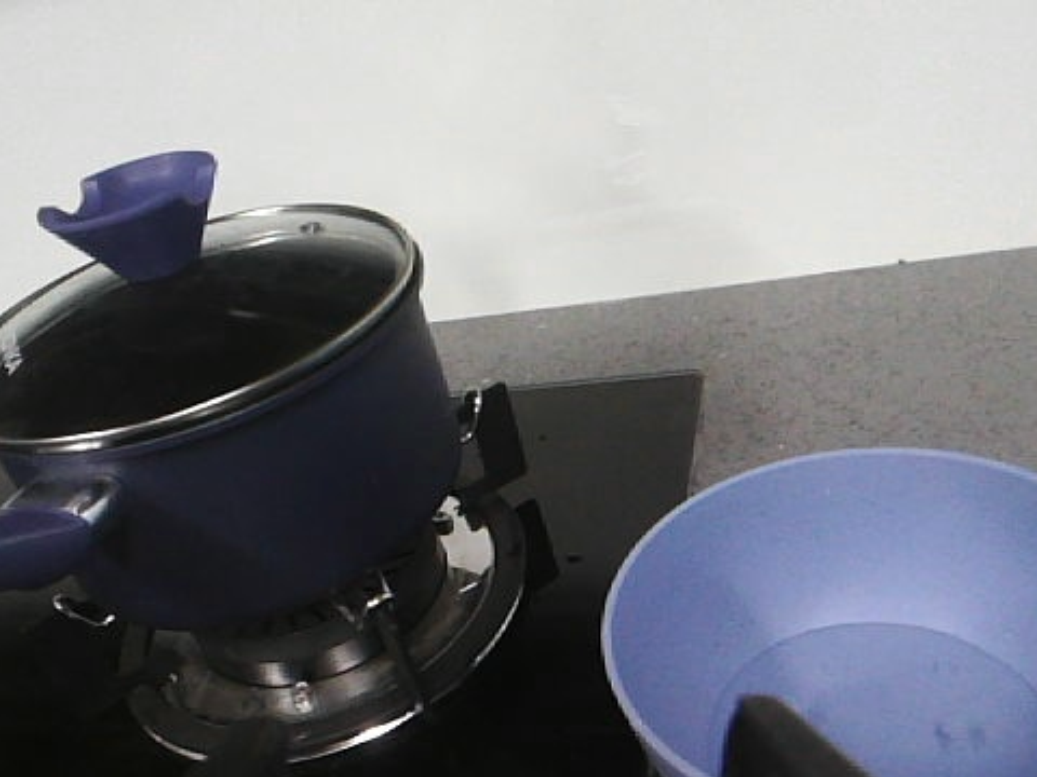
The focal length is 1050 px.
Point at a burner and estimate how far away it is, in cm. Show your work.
Location: (344, 668)
Edge pixels: (155, 736), (526, 566)
Size in pixels = √((526 - 155)² + (736 - 566)²) = 408 px
True size ≈ 16.2 cm
Depth = focal length · true size / size in pixels = 1050 · 16.2 / 408 = 41.7 cm
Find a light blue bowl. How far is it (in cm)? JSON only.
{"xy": [973, 631], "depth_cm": 34.2}
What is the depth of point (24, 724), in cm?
45.4
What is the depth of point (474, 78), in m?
0.57
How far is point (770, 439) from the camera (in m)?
0.49
